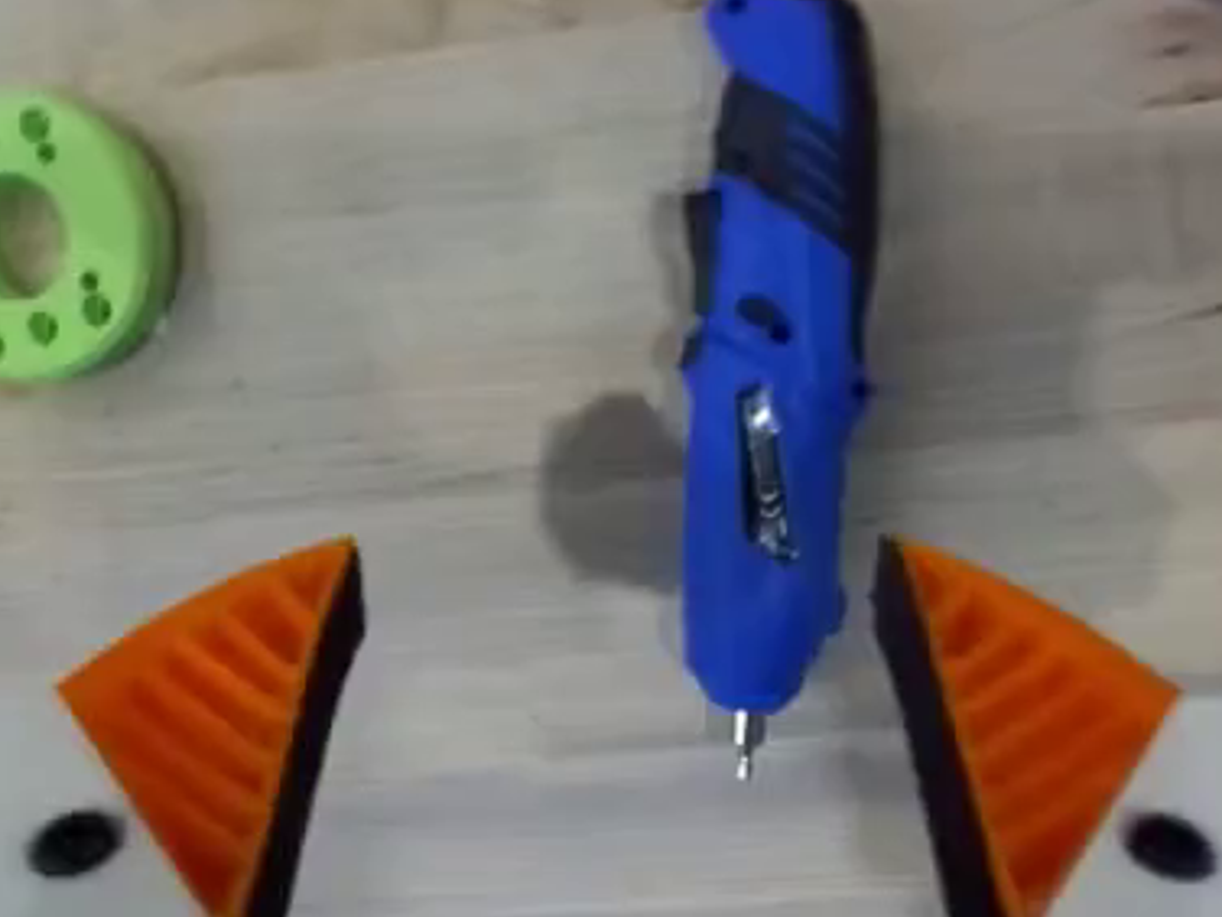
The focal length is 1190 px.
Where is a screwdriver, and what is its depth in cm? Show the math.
Pixel: (781, 216)
Edges: (686, 380), (865, 384)
Span in the image = sqrt((865 - 686)**2 + (384 - 380)**2) = 179 px
True span ~ 5.0 cm
Depth = focal length * true span / span in the image = 1190 * 5.0 / 179 = 33.2 cm
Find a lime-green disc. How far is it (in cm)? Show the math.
Pixel: (11, 141)
Edges: (30, 92), (30, 378)
Span in the image = 378 - 92 = 286 px
True span ~ 8.6 cm
Depth = focal length * true span / span in the image = 1190 * 8.6 / 286 = 35.8 cm
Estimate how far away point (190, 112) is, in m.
0.38
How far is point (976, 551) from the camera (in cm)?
37.0
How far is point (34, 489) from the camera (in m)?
0.40
